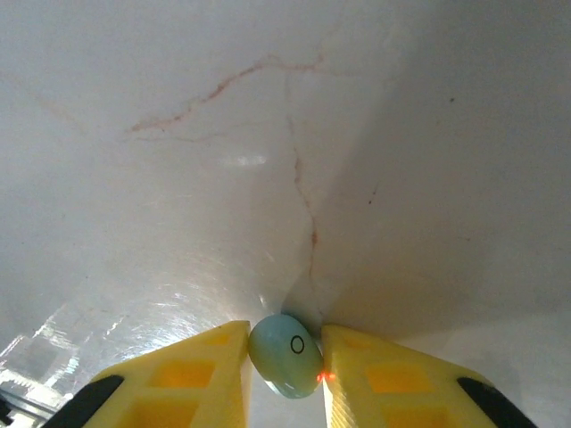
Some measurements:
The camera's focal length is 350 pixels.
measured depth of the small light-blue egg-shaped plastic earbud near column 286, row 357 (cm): 8
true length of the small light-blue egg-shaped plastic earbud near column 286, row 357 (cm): 2
